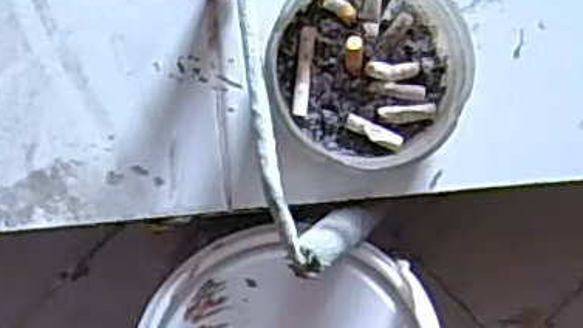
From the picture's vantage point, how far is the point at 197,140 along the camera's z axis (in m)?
0.486

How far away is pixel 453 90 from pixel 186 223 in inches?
10.97

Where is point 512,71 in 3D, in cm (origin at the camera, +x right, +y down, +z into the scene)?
(12.7, -5.3, 50.7)

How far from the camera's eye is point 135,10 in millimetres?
480

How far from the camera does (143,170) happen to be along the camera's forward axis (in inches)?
19.03

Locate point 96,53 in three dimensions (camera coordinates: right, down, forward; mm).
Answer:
(-104, -59, 478)

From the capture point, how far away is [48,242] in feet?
2.260

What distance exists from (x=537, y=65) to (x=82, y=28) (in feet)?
0.838

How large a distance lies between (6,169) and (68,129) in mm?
39

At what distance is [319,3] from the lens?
0.474 meters

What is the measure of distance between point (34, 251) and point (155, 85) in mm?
268

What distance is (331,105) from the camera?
47.8cm

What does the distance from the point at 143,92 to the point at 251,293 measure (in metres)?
0.130

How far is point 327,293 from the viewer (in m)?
0.516

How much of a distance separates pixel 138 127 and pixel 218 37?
6.6cm

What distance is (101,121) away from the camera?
480mm

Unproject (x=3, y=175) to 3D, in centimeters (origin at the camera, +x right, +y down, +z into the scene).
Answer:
(-15.4, 0.7, 47.6)

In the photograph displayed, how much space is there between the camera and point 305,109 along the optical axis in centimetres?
47.6
